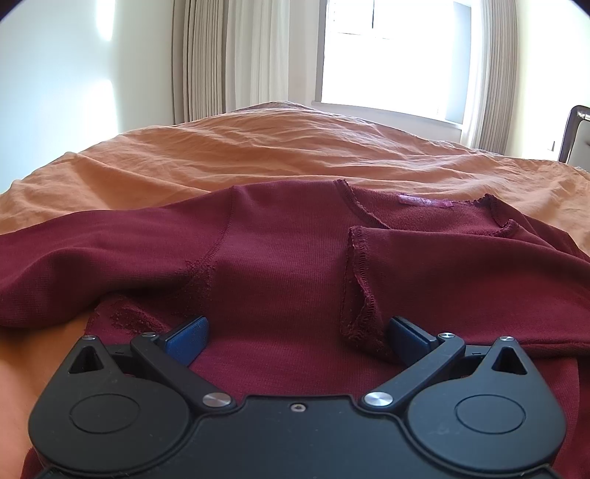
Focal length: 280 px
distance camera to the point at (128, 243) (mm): 155
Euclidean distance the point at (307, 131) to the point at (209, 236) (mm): 293
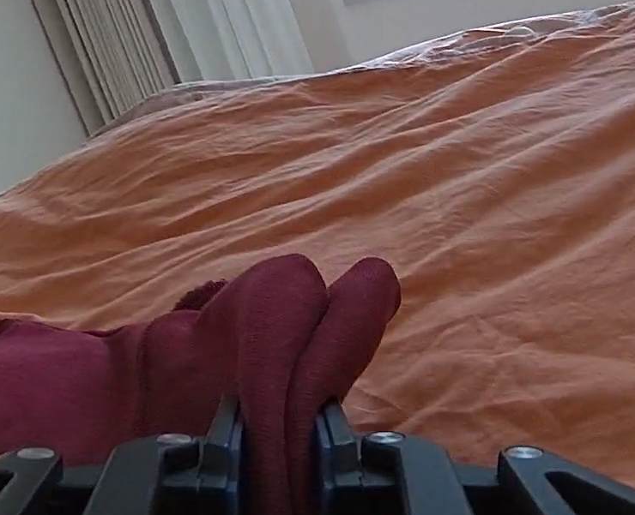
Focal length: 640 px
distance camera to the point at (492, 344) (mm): 257
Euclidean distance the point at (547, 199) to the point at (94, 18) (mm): 2705
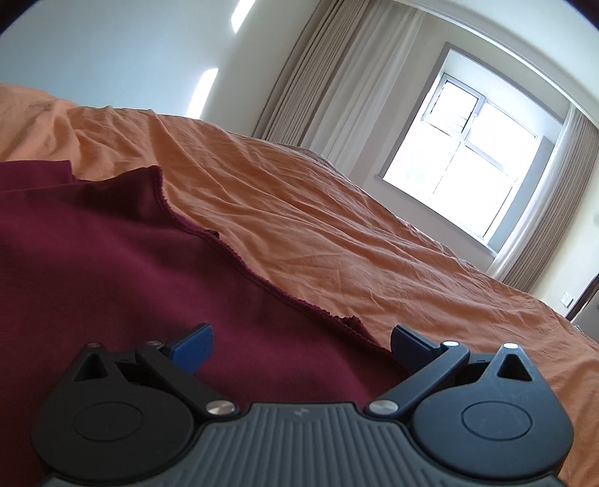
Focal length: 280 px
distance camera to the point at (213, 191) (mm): 392
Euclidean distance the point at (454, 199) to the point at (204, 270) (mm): 3233
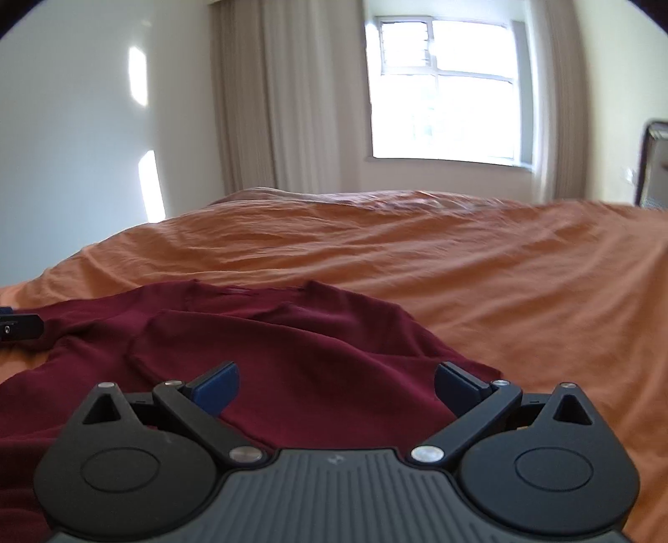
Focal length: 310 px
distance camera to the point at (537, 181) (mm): 2006
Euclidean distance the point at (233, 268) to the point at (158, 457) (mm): 442
